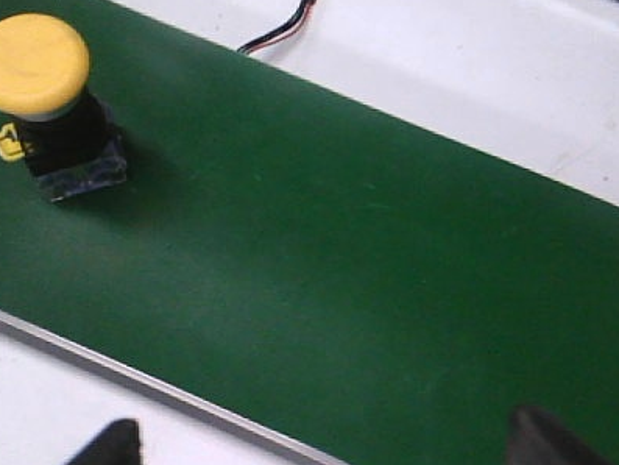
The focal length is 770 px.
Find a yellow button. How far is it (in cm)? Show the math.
Position in the image: (30, 63)
Endpoints: (30, 14), (30, 117)
Size in the image = 117 - 14 = 103 px
Actual size ≈ 3.3 cm
Depth = focal length × actual size / size in the image = 770 × 3.3 / 103 = 24.7 cm
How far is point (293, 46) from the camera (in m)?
0.428
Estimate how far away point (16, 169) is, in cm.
31.7
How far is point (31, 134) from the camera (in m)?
0.270
